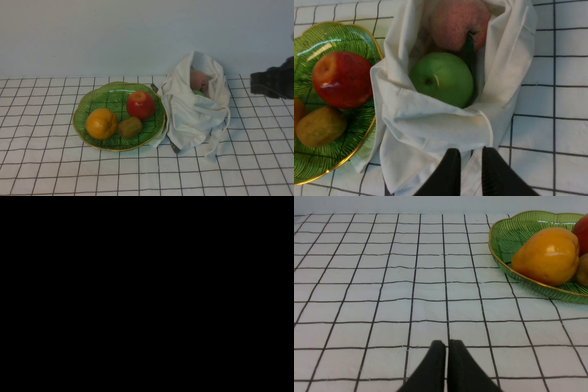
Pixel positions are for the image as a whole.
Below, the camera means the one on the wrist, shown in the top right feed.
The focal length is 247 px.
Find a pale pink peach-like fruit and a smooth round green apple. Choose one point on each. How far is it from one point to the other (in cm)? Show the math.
Pale pink peach-like fruit: at (457, 24), depth: about 30.5 cm
Smooth round green apple: at (442, 79), depth: about 27.5 cm
Difference in the image plane: about 7.2 cm
Depth difference = 30.5 - 27.5 = 3.0 cm
Total distance = sqrt(difference in the image plane^2 + depth difference^2) = sqrt(7.2^2 + 3.0^2) = 7.8 cm
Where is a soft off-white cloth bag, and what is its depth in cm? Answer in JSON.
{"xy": [435, 127], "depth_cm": 25.3}
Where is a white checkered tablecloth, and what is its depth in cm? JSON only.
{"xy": [577, 103], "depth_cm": 30.2}
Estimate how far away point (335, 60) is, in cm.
33.2
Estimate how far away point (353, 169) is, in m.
0.355
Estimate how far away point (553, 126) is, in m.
0.300
